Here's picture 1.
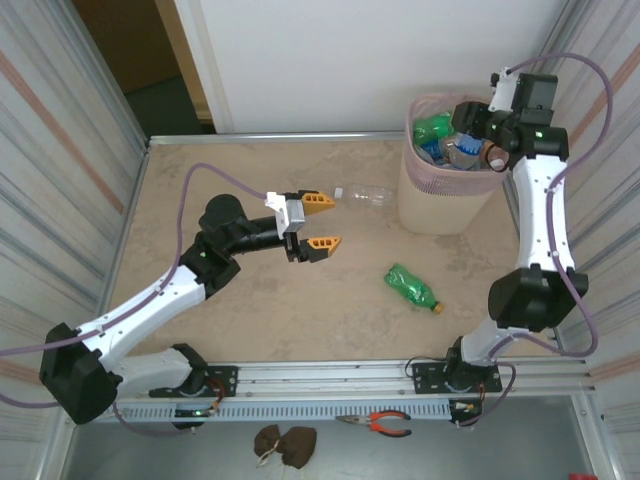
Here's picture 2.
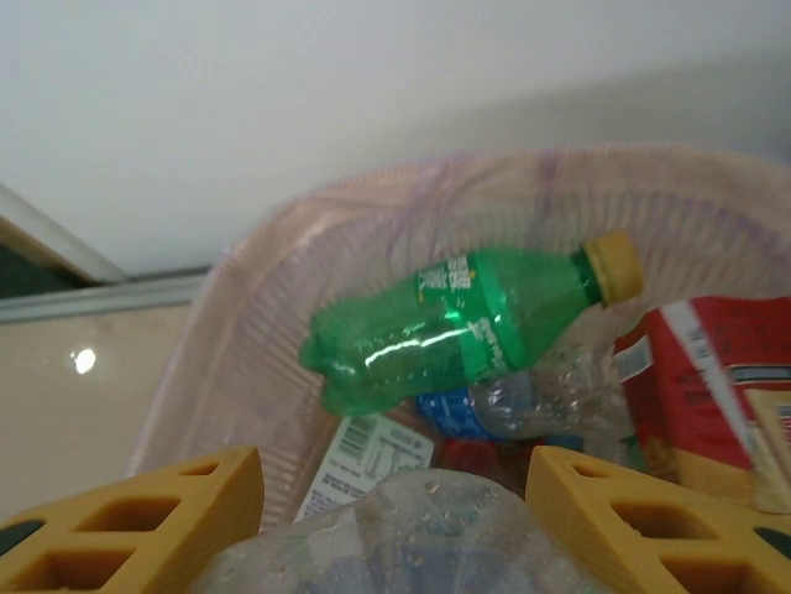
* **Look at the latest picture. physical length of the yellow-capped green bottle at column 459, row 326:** 16 centimetres
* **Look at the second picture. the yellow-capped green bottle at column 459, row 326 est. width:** 6 centimetres
